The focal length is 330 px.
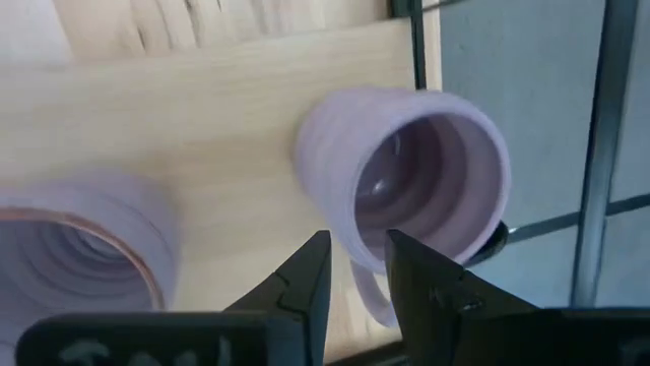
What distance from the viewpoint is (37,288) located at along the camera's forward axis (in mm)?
159

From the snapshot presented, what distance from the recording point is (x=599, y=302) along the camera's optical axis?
1.680 metres

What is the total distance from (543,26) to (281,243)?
1.395 meters

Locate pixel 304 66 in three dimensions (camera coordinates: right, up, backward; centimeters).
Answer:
(-1.4, 7.7, -21.3)

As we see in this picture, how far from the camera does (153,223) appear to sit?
0.473ft

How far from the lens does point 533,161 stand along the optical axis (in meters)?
1.337

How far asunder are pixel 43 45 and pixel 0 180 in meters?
0.092

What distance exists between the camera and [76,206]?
11.5cm

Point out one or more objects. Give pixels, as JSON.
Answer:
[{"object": "handle", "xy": [371, 295]}]

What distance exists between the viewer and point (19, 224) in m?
0.161

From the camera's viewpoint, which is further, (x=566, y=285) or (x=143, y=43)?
(x=566, y=285)

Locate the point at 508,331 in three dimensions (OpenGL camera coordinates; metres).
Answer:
(0.025, -0.020, -0.045)

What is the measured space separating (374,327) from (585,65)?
1.469 metres

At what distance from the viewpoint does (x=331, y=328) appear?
33.4 cm

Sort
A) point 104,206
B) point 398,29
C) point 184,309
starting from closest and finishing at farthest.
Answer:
point 104,206 < point 398,29 < point 184,309

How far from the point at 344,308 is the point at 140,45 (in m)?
0.285

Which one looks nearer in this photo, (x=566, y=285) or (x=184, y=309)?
(x=184, y=309)

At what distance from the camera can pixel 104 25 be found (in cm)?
21.8
